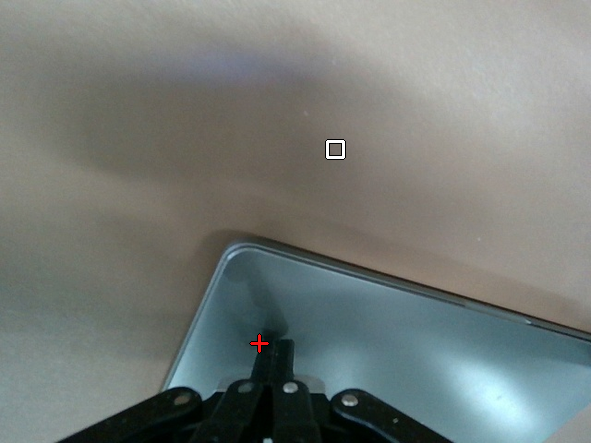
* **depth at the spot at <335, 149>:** 13.2 cm
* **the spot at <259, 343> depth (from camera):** 16.7 cm
